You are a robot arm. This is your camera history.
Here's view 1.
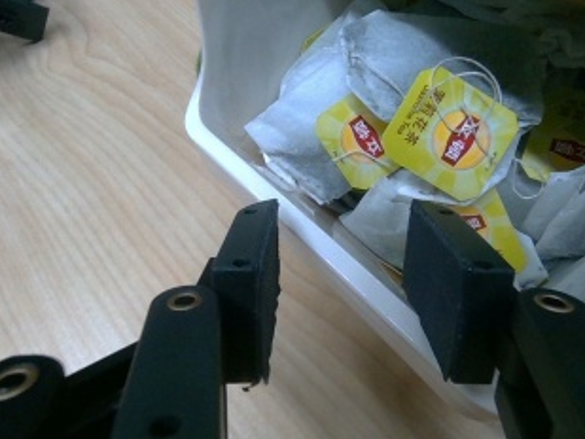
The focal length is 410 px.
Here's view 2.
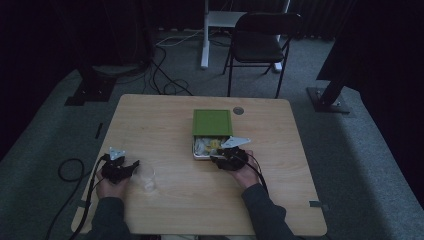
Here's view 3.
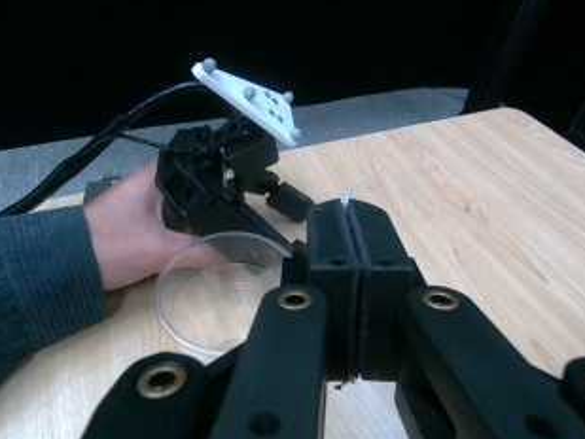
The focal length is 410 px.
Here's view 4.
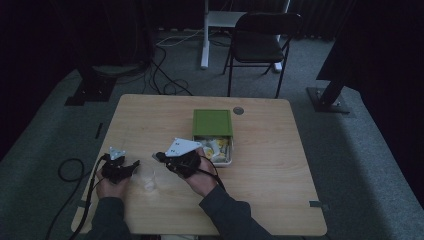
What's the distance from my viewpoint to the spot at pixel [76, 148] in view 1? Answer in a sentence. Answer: The depth is 22.1 cm.
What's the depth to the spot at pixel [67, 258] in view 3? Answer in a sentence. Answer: Its depth is about 24.2 cm.
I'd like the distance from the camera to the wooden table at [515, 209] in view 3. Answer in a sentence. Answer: The depth is 39.0 cm.
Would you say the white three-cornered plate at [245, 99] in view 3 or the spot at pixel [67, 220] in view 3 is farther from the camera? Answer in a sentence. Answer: The spot at pixel [67, 220] in view 3 is further away.
